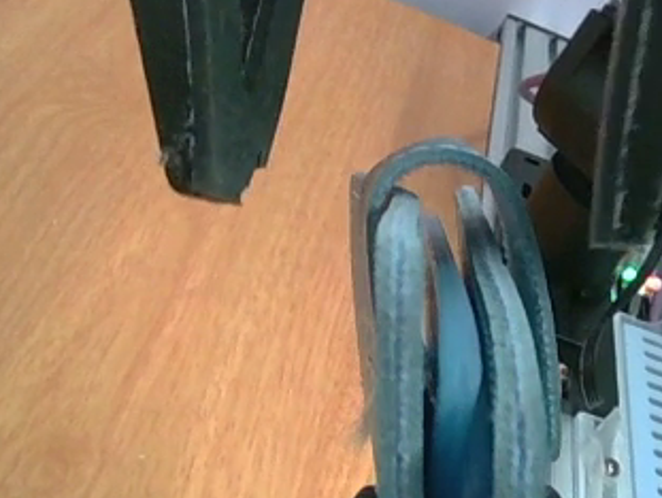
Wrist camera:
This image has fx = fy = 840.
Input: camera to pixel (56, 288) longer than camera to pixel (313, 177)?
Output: no
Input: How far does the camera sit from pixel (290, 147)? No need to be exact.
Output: 48cm
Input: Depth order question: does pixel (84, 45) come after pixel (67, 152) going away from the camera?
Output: yes
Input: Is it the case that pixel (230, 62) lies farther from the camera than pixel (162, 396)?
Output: no
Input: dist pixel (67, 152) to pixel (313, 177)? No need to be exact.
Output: 13cm
